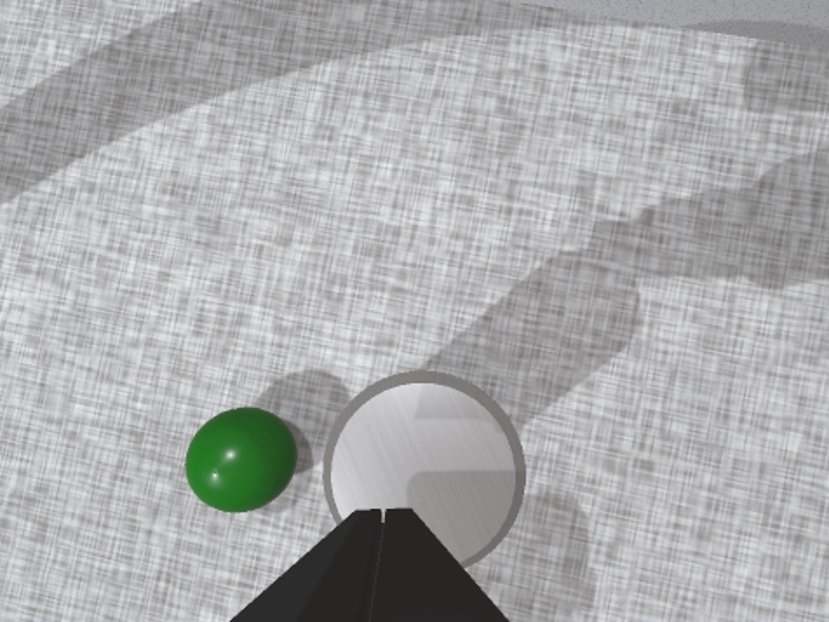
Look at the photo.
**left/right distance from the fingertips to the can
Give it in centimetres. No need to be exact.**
right: 1

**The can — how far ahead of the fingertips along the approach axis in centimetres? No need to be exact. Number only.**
4

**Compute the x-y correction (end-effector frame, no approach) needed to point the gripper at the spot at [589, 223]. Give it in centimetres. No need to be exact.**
right: 11, up: 5

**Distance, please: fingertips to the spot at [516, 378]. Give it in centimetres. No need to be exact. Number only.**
17

